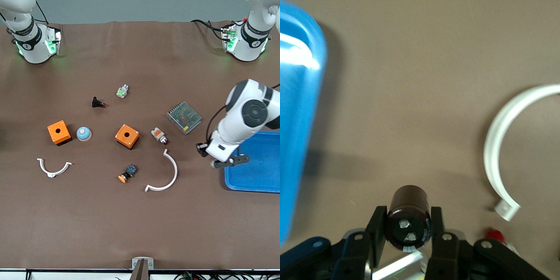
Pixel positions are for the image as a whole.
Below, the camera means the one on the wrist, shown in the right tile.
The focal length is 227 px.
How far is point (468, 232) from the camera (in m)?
0.302
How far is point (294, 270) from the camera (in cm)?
9.3
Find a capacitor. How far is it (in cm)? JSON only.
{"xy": [409, 211], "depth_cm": 14.1}
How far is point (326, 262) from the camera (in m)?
0.106
